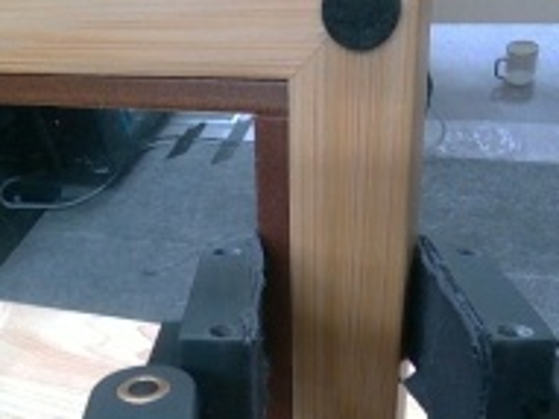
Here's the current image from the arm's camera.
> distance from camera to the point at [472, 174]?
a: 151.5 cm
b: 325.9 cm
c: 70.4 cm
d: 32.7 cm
a
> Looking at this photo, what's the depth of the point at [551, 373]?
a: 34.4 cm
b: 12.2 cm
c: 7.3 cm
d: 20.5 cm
c
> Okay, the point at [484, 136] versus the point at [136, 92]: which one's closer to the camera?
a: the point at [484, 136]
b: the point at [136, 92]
b
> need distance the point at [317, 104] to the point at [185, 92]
1.8 cm
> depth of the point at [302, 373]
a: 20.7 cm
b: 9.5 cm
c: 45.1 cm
b
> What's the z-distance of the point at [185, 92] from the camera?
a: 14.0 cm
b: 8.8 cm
b
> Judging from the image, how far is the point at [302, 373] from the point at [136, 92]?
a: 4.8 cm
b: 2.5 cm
a
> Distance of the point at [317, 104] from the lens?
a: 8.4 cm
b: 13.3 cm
a
